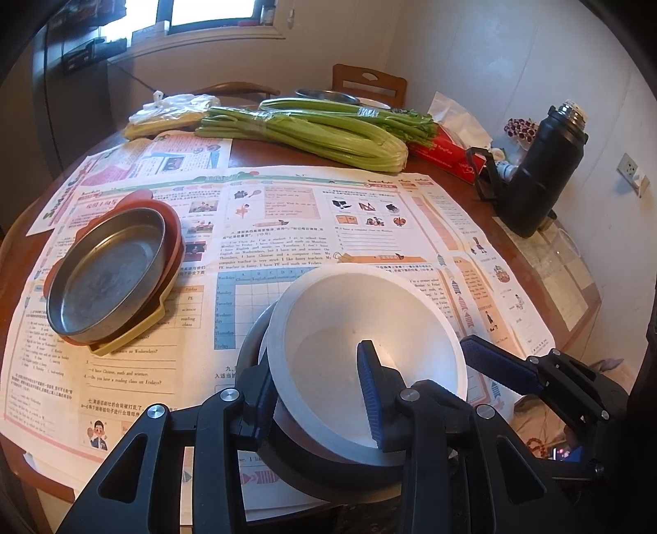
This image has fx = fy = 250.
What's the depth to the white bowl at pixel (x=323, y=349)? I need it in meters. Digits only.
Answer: 0.146
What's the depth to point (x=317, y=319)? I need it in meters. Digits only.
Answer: 0.138
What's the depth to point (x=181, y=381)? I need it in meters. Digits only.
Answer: 0.149
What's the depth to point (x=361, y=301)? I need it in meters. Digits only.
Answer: 0.147
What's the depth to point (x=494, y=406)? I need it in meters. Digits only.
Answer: 0.174
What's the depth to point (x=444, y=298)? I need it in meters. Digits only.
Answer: 0.240
